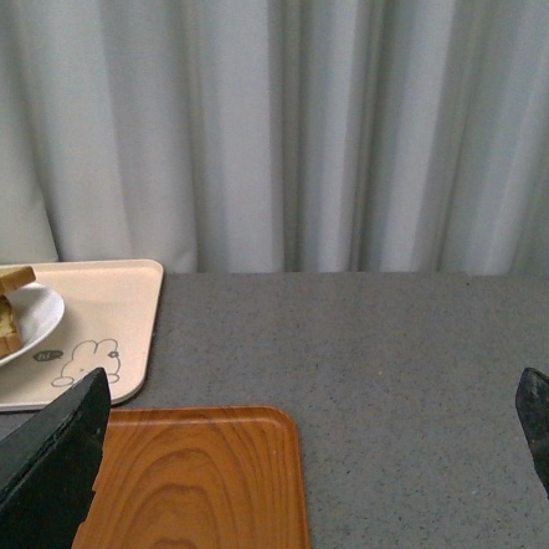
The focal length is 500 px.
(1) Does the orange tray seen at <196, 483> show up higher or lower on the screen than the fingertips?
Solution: lower
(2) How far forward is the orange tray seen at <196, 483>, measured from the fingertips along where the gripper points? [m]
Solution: around 0.180 m
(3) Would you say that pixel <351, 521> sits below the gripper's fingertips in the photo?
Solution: yes
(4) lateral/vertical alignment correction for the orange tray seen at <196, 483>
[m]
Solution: 0.061 m left / 0.278 m down
